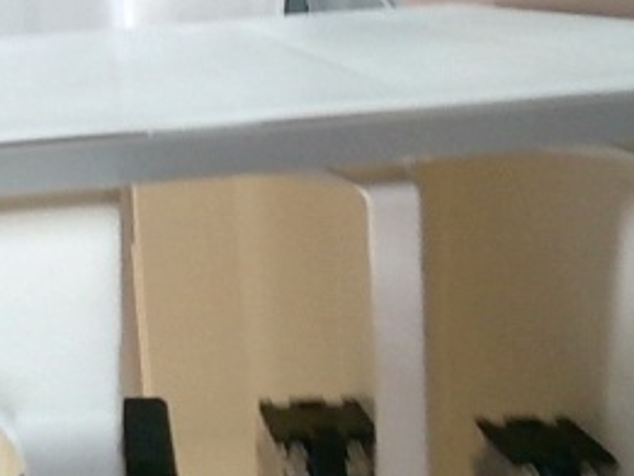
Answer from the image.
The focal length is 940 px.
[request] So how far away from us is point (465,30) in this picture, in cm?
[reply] 38 cm.
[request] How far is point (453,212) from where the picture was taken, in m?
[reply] 0.26 m.
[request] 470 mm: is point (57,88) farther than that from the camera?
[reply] No.
